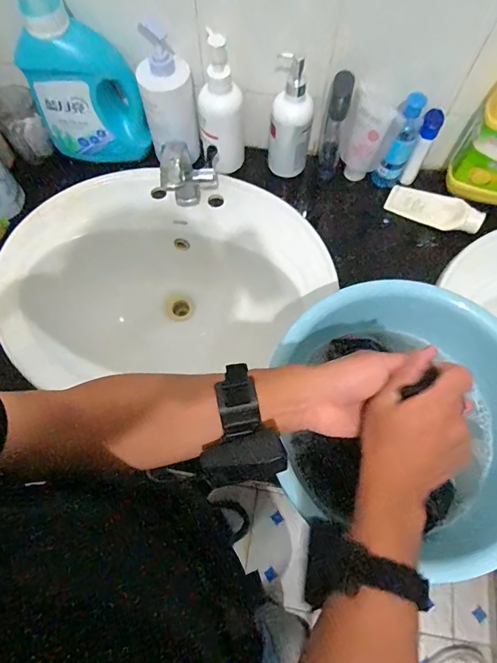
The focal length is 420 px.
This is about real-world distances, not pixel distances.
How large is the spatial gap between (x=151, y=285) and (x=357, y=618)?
606 millimetres

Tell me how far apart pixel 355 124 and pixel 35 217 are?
1.751ft

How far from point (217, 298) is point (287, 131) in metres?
0.305

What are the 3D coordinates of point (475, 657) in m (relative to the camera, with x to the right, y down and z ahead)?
(0.584, 0.840, 1.069)

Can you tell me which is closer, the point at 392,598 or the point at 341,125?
the point at 392,598

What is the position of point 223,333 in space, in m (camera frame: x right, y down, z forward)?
(-0.047, 0.005, 0.786)

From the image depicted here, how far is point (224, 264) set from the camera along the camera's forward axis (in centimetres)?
73.7

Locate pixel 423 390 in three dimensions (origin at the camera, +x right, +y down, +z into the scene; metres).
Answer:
(0.141, 0.047, 0.334)

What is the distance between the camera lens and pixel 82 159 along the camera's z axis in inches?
29.26

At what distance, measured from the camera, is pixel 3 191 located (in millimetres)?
677

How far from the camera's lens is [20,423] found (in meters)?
0.319

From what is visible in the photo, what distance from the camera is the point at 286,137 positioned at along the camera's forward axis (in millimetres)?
673

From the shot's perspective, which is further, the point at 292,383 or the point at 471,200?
the point at 471,200

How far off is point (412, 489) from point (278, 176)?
58.5 cm

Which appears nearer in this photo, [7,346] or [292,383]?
[292,383]

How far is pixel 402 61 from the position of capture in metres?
0.585

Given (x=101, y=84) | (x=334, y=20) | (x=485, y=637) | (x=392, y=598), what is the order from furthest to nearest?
(x=485, y=637), (x=101, y=84), (x=334, y=20), (x=392, y=598)

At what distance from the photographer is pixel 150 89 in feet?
2.003

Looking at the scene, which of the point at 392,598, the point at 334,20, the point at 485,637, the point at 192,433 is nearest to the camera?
the point at 392,598

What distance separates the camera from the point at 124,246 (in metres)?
0.719

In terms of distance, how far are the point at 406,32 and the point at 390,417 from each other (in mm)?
521

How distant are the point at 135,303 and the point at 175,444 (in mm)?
454

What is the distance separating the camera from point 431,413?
32.8 centimetres
